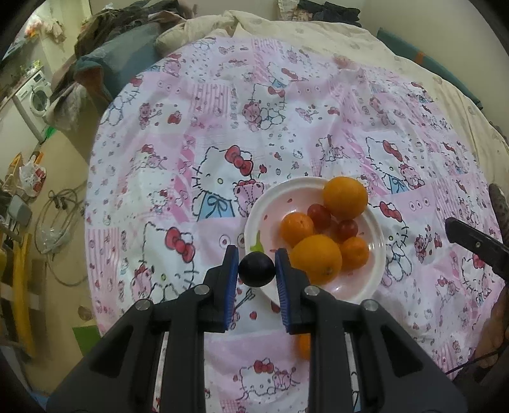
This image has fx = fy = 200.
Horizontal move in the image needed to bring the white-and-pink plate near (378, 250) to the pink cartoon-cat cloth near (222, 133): left.
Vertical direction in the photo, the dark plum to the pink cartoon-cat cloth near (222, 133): up.
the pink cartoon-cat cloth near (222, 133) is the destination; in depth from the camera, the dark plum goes farther
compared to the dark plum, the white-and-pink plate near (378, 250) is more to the right in this shot.
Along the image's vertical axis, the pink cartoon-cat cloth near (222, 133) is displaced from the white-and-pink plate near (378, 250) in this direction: up.
